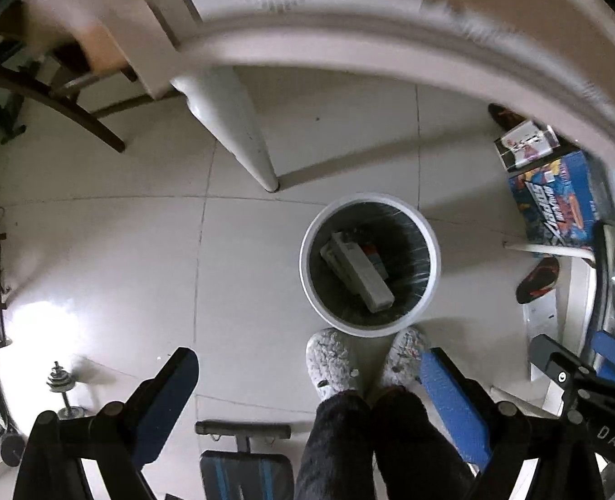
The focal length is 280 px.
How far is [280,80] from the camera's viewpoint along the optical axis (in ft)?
2.46

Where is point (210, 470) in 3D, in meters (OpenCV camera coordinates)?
(-0.297, 0.658, 0.605)

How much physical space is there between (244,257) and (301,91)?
52.3 cm

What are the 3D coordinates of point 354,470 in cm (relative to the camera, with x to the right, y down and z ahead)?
(8.1, 36.6, 35.2)

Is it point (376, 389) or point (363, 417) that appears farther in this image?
point (376, 389)

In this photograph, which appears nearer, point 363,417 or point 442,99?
point 363,417

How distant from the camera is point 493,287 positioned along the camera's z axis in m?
0.71

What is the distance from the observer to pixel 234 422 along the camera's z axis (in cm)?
70.6

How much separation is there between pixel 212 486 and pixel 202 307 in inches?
23.10

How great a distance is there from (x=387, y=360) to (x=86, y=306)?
3.241ft

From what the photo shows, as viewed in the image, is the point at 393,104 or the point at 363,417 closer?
the point at 363,417

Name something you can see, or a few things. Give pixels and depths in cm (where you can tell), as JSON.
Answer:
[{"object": "dumbbell", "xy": [62, 388]}, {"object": "long grey-white carton", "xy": [358, 274], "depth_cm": 55.0}, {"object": "dark sandal", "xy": [538, 282], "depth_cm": 68.4}, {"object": "pale tiled floor", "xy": [101, 252], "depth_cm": 73.9}]

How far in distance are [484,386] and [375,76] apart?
106.3 centimetres

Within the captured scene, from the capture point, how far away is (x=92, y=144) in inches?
29.97

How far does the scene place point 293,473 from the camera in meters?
0.68

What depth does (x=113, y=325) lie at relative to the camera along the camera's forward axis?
2.383 feet

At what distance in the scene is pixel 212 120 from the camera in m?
0.30

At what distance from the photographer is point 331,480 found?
32.7 centimetres
